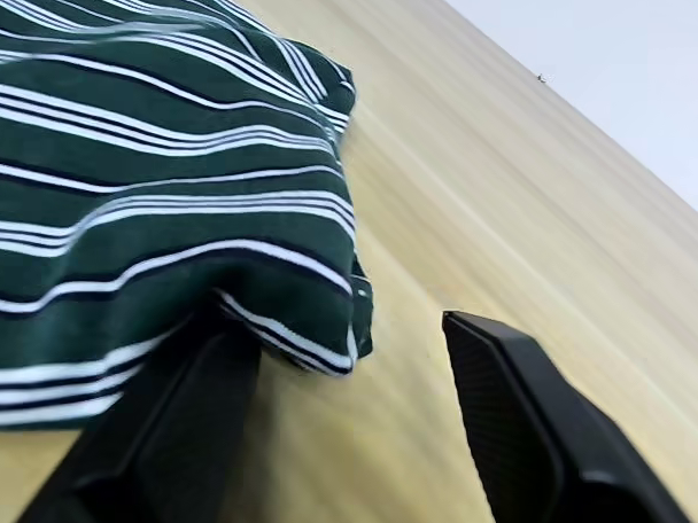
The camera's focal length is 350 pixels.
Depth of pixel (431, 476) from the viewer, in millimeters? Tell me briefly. The camera is separated from pixel (431, 476) by 94 millimeters.
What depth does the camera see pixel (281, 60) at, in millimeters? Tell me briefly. The camera sees pixel (281, 60) at a depth of 181 millimeters.
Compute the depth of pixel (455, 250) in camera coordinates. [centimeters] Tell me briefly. Seen from the camera, pixel (455, 250) lies at a depth of 17.3 centimeters.
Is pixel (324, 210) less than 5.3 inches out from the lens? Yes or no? yes
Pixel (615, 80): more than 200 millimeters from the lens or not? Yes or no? yes
